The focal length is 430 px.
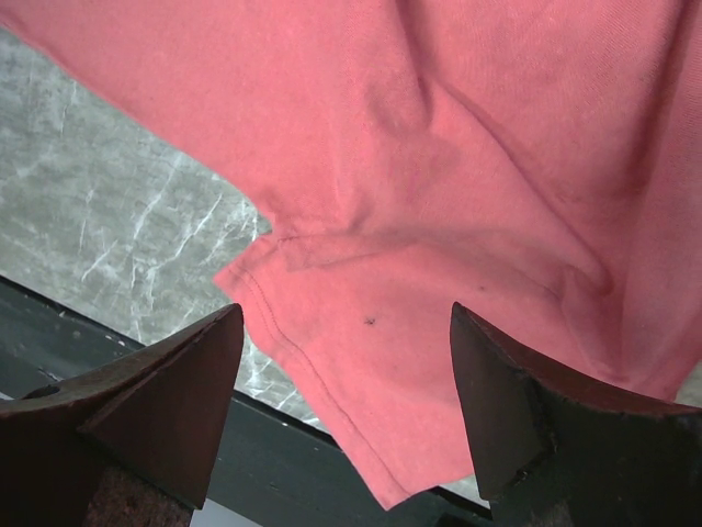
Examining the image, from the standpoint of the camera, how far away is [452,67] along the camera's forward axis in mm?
175

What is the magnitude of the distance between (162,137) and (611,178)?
0.715 feet

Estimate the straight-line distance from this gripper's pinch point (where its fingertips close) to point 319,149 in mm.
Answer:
92

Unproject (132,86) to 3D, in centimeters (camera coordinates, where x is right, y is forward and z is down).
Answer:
(-11.9, 22.2, -9.1)

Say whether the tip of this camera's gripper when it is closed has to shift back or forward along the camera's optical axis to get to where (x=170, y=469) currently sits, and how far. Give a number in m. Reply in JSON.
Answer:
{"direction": "back", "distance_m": 0.056}

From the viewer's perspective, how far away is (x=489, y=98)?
17.6 centimetres

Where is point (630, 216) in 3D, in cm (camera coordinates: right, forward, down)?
(11.3, 17.9, -1.9)

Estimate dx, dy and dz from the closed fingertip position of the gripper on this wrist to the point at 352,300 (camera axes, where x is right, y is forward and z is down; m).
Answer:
(0.001, 0.086, 0.003)

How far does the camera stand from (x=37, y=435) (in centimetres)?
5.6

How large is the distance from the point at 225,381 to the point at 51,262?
24.4 cm

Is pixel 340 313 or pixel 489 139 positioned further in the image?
pixel 340 313

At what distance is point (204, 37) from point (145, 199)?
99 millimetres

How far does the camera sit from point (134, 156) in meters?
0.240

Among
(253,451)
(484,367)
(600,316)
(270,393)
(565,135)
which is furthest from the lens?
(253,451)

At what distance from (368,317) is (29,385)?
0.312 metres

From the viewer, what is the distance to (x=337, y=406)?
27.0 centimetres

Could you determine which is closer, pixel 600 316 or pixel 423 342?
pixel 600 316

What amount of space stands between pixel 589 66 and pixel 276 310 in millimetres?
194

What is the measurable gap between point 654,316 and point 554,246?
5.5 centimetres

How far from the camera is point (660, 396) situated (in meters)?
0.201

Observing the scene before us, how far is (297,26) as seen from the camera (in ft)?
0.607

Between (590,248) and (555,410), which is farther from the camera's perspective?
(590,248)

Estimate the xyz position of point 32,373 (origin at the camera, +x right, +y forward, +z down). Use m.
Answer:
(-0.267, 0.347, 0.092)

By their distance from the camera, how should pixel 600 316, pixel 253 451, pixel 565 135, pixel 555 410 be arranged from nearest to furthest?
pixel 555 410 → pixel 565 135 → pixel 600 316 → pixel 253 451

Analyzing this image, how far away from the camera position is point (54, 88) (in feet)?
0.779

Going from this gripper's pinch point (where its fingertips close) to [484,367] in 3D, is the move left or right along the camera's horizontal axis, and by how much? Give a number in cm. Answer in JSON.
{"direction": "right", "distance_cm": 3.6}

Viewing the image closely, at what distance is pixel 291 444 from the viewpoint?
0.972ft
